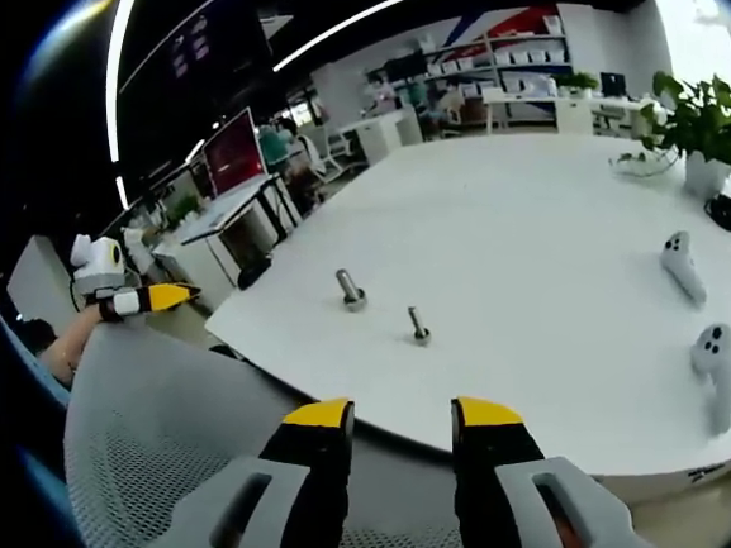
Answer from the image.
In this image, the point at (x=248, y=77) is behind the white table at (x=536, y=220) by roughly 3379 mm.
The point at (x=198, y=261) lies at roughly 1986 mm from the camera.
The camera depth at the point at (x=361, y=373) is 322 mm.
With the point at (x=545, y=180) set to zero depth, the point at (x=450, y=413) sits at -286 mm.
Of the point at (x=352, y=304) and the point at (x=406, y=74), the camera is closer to the point at (x=352, y=304).
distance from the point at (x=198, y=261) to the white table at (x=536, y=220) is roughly 2355 mm
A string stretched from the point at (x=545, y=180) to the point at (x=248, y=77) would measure 5580 mm.
